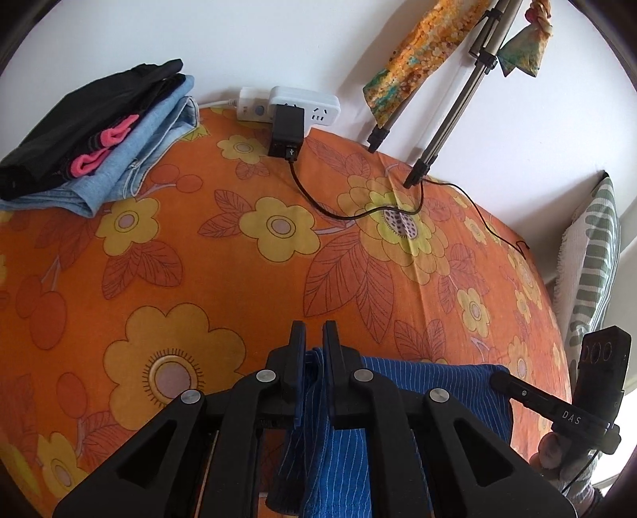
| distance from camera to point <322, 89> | 31.1 centimeters. |
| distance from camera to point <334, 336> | 11.1 centimeters. |
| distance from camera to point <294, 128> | 25.6 centimeters. |
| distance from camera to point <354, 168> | 33.3 centimeters. |
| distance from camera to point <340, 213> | 26.3 centimeters. |
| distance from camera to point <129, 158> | 17.0 centimeters. |
